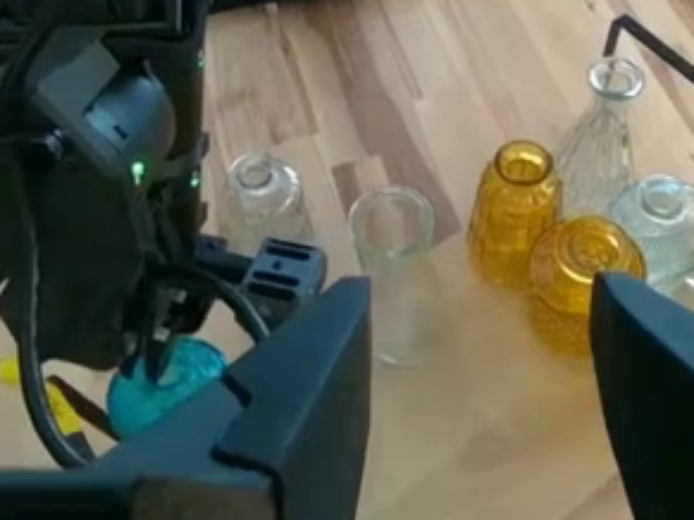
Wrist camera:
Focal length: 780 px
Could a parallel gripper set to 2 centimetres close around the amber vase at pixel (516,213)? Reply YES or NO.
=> NO
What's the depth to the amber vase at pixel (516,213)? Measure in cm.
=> 49.3
